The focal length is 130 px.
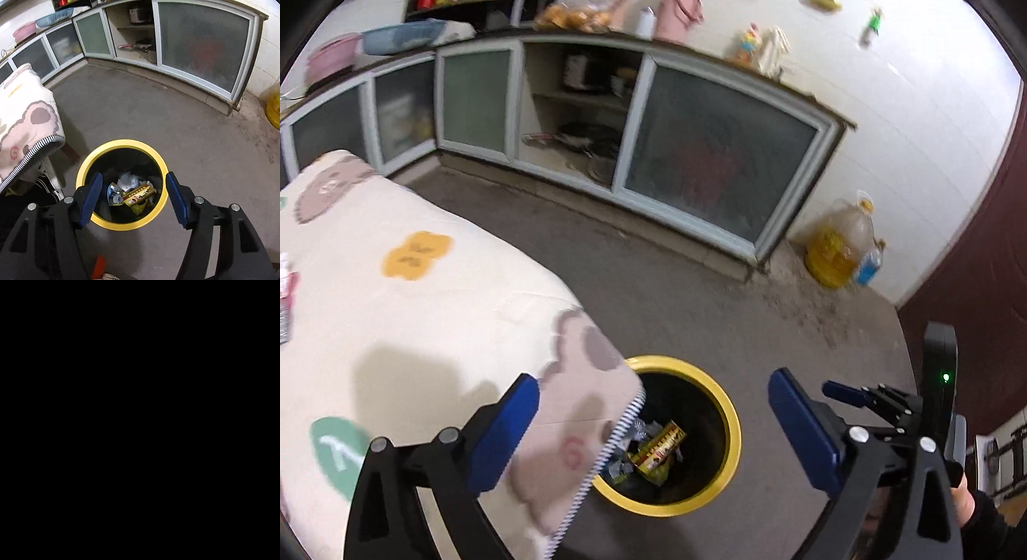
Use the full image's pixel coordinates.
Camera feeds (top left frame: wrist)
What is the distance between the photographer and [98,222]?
0.942 feet

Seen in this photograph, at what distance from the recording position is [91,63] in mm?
1473

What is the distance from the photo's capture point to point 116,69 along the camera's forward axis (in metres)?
1.25

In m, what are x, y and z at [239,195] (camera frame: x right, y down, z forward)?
(0.517, 0.284, 0.495)

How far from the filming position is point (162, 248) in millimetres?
429

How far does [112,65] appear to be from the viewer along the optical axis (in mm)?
1241

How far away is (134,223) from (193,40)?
904 mm

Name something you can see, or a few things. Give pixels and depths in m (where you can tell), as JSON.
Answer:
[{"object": "grey floor", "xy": [134, 112], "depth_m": 0.865}, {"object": "black trash bin", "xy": [121, 224], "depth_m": 0.287}, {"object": "striped hem", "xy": [26, 155], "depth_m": 0.167}, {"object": "bluish packet", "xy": [114, 197]}]

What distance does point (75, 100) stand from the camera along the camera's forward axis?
1.04 m

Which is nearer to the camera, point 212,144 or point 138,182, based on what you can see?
point 138,182

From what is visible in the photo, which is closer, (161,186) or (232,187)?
(161,186)

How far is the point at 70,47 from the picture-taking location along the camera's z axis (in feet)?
3.92

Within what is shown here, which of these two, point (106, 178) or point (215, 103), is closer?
point (106, 178)

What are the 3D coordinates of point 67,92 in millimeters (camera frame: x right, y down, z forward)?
(-736, -485, 1142)

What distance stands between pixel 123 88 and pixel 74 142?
593 millimetres

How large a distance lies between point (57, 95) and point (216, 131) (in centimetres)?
146.8

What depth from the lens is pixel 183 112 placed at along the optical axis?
0.82m
